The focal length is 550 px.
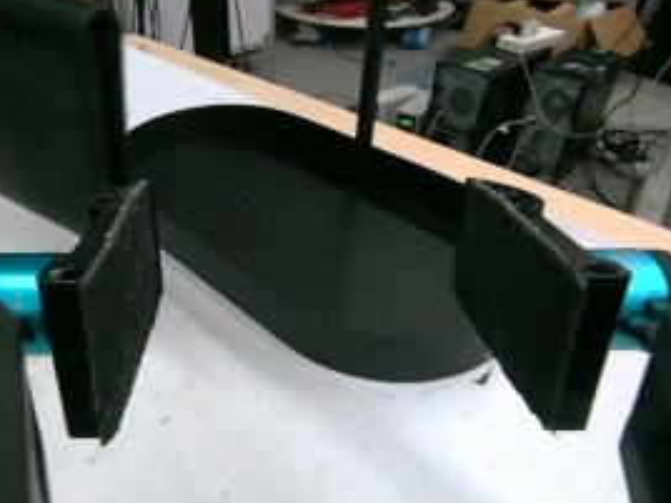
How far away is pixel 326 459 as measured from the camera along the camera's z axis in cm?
22.2

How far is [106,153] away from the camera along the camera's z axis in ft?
0.593

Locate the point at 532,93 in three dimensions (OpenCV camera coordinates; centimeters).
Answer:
(55.1, -44.9, 162.5)

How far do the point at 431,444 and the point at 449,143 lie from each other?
1.486 meters

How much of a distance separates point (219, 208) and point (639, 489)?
1.043 feet

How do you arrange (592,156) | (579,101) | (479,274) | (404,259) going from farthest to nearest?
(592,156)
(579,101)
(404,259)
(479,274)

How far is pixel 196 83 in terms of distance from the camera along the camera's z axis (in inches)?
21.97

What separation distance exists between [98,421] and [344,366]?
0.186 m

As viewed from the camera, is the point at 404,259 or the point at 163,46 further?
the point at 163,46

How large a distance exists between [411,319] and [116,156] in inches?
6.75

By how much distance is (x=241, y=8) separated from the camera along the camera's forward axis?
2.213 m

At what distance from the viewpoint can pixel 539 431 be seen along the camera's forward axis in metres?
0.243

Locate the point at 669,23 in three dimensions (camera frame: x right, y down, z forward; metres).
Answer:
(1.358, -0.937, 2.412)

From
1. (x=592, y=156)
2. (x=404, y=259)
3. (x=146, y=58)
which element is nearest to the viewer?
(x=404, y=259)

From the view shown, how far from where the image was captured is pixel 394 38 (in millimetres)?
2850

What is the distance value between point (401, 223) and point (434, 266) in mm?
45

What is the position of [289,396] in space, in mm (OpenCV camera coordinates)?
(-21, 65, 245)

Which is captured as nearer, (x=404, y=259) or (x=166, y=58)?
(x=404, y=259)

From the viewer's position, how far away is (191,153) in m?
0.425

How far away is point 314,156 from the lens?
0.417 m

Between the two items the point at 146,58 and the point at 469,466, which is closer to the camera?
the point at 469,466

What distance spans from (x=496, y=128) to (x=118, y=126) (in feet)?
5.073

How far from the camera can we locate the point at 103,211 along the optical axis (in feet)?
0.294
